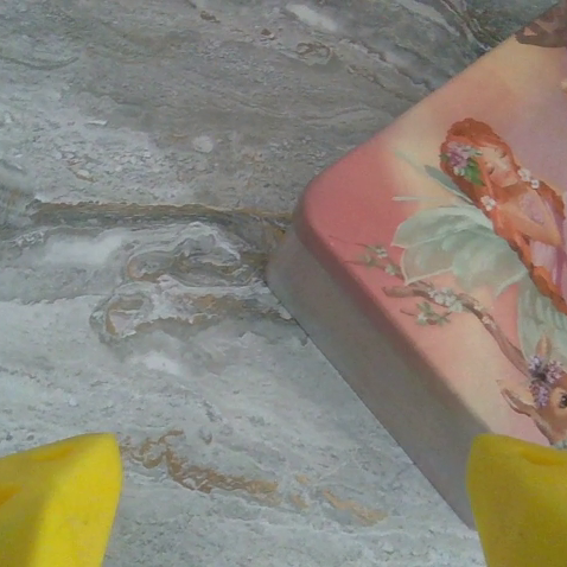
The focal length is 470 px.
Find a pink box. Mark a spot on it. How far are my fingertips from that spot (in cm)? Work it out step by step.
Where the fingertips would meet: at (293, 460), depth ~ 9.3 cm
Pink box: at (469, 263), depth ~ 16.1 cm
Forward = object depth - fingertip depth = 16.1 - 9.3 = 6.8 cm
Right of the fingertips ~ 6.2 cm
Down from the fingertips ~ -4.2 cm
Straight-line distance = sqrt(forward**2 + right**2 + down**2) = sqrt(6.8**2 + 6.2**2 + (-4.2)**2) = 10.1 cm
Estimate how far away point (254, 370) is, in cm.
22.2
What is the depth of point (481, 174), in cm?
17.3
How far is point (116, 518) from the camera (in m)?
0.193
